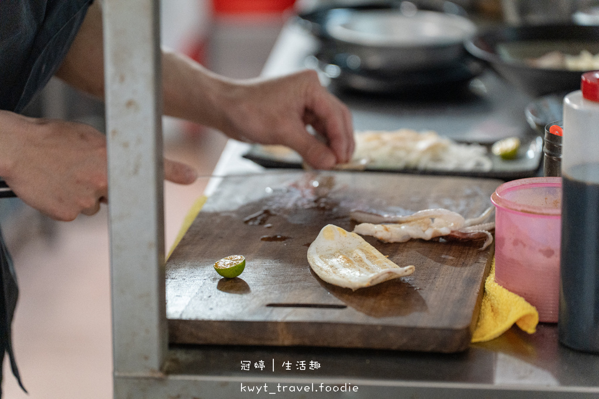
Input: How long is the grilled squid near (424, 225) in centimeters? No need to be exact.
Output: 16
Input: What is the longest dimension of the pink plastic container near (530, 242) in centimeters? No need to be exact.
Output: 14
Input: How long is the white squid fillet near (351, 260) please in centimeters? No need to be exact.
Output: 11
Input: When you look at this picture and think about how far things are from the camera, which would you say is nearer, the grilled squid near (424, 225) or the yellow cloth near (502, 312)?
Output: yellow cloth
